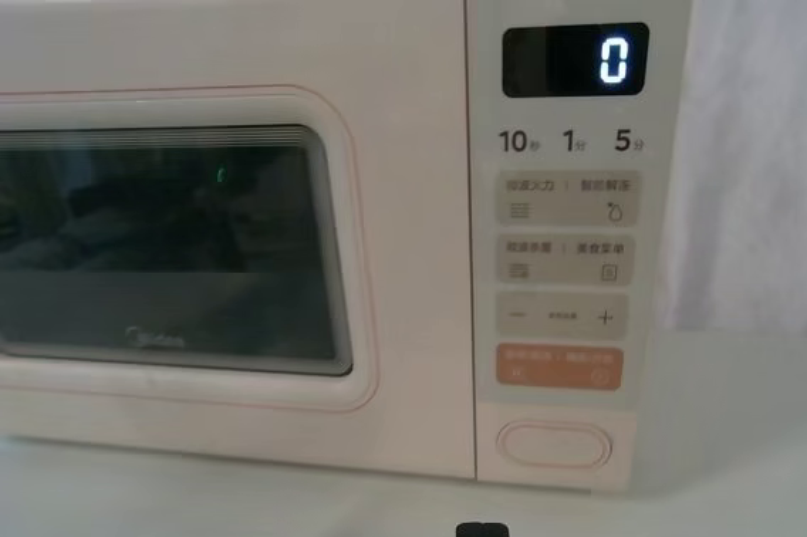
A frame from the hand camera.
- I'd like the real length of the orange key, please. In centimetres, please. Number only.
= 5.9
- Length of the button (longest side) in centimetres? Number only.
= 5.7
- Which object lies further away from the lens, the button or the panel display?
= button
